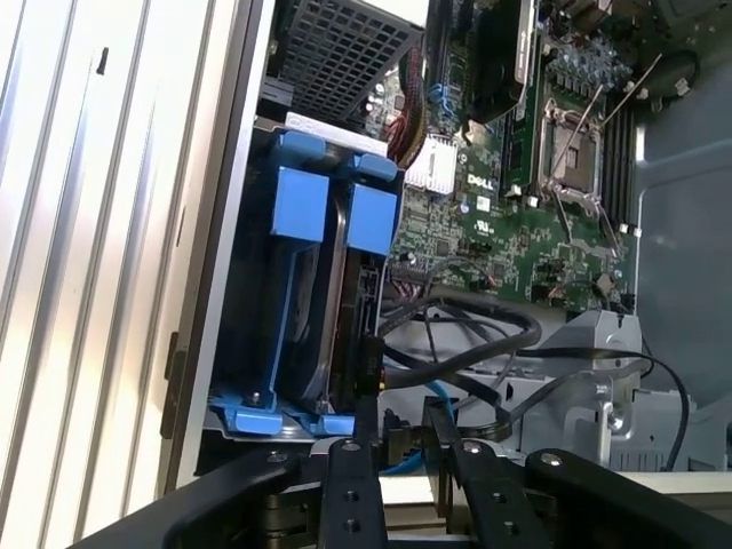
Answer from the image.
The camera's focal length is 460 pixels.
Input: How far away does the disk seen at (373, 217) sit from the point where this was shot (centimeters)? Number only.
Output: 18.4
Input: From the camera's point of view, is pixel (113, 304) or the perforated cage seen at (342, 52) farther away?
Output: pixel (113, 304)
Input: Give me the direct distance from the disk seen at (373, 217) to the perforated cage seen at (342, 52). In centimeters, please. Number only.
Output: 8.8
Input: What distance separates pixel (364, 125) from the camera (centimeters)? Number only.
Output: 32.8
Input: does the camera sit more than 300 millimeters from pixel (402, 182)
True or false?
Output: false
